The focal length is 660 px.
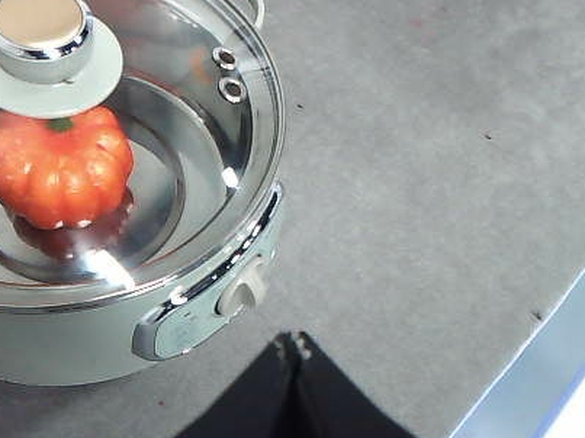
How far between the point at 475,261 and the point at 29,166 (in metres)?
0.323

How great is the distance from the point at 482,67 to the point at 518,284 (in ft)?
0.710

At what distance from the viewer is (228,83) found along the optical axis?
1.335 feet

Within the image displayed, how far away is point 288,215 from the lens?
496 mm

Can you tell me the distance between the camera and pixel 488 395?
49.8 centimetres

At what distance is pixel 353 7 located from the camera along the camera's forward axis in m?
0.614

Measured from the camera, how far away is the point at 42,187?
0.354 meters

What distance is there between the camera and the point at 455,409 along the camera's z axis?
44.4 centimetres

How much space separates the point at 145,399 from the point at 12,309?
14.5 cm

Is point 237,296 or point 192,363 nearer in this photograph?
point 237,296

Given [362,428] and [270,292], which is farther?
[270,292]

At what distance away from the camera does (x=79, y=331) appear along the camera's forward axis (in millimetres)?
317

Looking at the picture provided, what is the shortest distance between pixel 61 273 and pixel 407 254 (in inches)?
9.70

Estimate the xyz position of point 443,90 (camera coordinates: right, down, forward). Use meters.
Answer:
(0.133, -0.113, 0.582)

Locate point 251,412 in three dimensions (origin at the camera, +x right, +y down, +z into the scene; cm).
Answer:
(-0.6, 2.8, 9.6)

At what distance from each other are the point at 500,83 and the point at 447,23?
0.078m

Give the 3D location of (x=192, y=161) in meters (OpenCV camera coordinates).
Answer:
(-0.070, -0.040, 0.460)

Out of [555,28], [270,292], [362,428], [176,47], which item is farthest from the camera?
[555,28]

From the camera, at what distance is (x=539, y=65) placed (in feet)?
2.020

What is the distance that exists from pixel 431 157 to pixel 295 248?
14.8 centimetres

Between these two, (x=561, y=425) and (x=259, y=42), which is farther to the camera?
(x=561, y=425)

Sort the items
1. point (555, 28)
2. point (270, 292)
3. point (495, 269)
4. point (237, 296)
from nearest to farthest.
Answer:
point (237, 296) → point (270, 292) → point (495, 269) → point (555, 28)

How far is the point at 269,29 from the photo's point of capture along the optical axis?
583 millimetres
